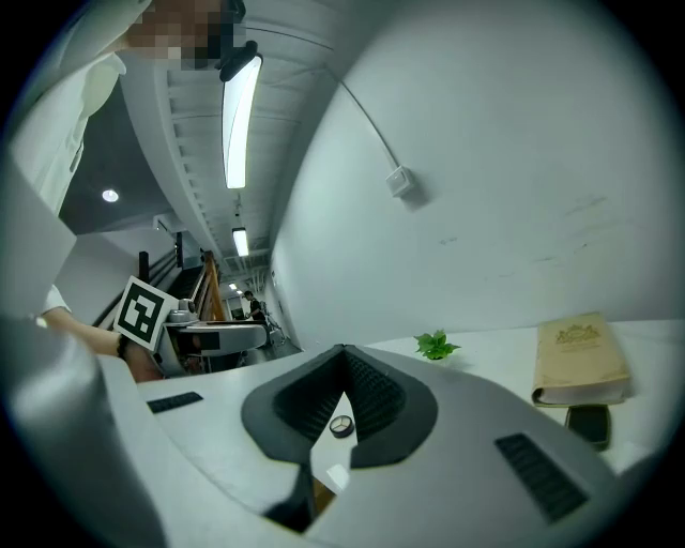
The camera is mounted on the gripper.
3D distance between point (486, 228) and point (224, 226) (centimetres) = 334.6
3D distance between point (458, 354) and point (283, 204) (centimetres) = 226.0
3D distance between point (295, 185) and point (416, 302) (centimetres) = 152.9
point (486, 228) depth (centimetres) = 37.2
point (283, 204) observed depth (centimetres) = 198.1
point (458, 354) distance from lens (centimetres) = 36.8
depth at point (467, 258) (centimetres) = 44.0
